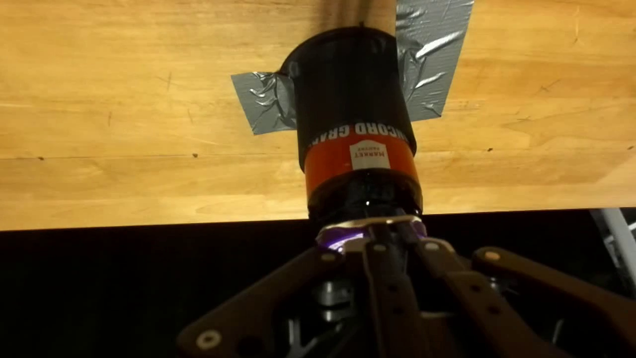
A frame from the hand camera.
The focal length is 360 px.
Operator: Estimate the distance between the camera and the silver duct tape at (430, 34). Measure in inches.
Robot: 9.6
